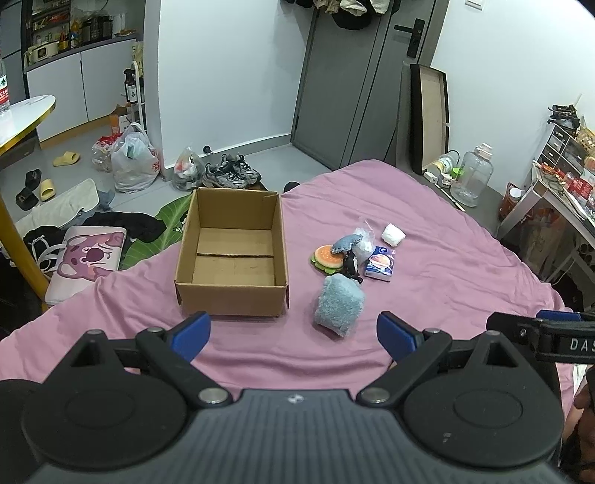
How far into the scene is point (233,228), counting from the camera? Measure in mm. 510 millimeters
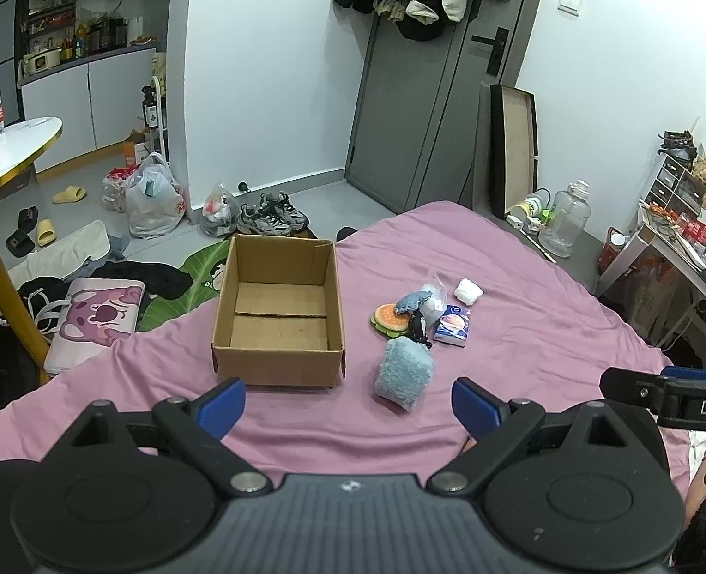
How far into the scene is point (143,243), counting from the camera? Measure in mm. 1200 millimeters
